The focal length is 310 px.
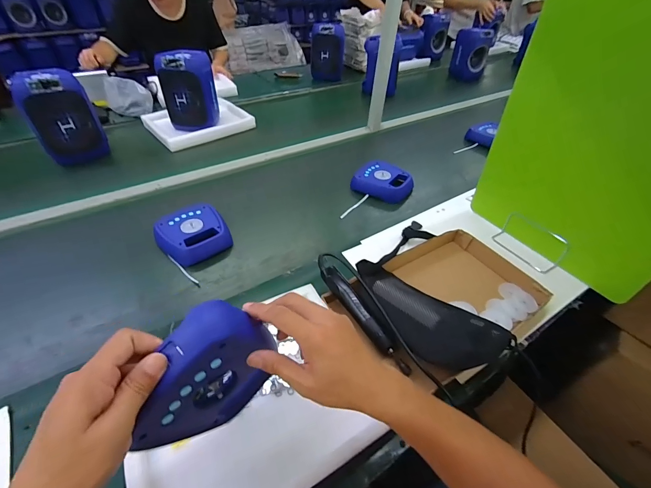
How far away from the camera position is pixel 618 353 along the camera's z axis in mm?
883

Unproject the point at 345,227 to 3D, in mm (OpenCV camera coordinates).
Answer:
(53, -45, 836)

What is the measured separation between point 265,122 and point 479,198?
3.374 feet

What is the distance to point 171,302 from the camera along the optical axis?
2.133ft

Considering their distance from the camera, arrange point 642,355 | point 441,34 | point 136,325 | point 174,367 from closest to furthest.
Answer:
1. point 174,367
2. point 136,325
3. point 642,355
4. point 441,34

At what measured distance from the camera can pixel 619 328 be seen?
0.862 m

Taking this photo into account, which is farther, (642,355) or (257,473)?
(642,355)

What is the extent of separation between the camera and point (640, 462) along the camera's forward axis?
92.8cm

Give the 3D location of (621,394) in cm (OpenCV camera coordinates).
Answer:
(88.0, 44.7, 91.4)

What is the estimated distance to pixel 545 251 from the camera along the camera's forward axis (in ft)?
2.473

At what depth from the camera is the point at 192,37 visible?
175.0 centimetres

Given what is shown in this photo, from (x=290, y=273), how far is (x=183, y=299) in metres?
0.232

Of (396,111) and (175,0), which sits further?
(396,111)

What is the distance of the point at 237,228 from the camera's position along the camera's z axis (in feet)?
2.673

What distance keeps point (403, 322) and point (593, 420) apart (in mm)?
928

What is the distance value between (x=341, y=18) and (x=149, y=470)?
203.5 centimetres

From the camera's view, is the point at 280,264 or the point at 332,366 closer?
the point at 332,366

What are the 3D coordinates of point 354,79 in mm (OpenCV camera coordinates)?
(155, -892, 1668)

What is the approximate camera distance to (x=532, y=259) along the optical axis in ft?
2.445

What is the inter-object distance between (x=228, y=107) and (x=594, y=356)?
159.1 cm

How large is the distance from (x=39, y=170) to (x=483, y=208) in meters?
1.392

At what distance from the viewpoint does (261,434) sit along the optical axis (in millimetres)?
452

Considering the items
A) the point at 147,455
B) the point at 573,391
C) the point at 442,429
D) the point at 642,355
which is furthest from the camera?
the point at 573,391
